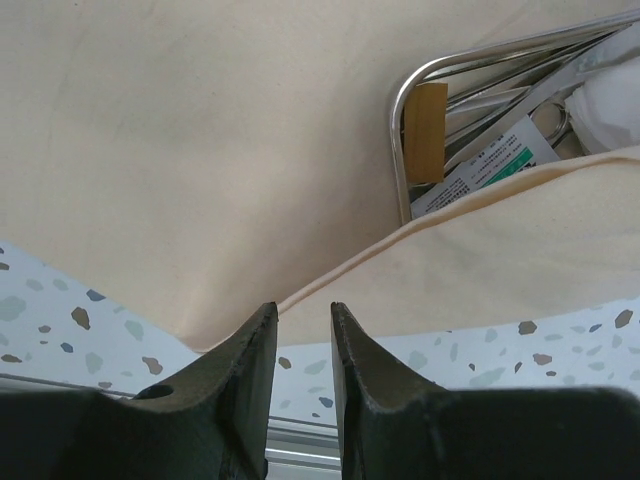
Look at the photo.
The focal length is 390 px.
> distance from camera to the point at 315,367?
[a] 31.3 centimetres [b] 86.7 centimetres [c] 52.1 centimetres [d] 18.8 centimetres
a
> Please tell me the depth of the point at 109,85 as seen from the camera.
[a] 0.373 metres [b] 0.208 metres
b
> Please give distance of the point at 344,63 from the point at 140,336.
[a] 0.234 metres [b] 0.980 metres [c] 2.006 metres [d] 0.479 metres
a
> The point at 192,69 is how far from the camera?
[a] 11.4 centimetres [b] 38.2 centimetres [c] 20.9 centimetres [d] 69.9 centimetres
c
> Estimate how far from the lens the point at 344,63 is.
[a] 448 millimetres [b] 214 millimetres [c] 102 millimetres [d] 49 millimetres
b
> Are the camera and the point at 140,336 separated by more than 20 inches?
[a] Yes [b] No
b
